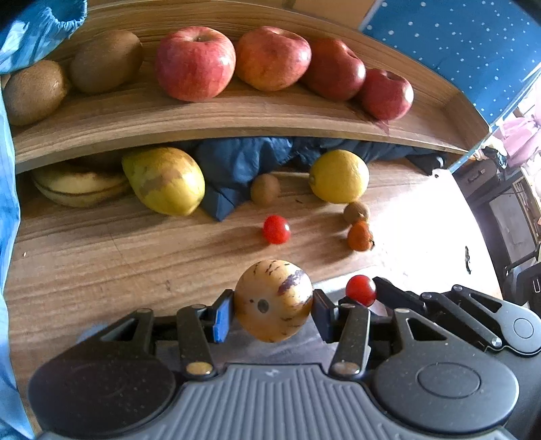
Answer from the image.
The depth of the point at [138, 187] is 16.3 centimeters.
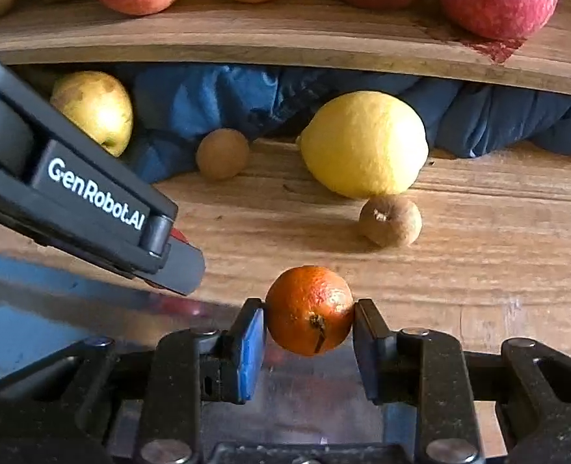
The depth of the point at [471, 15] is 22.1 centimeters.
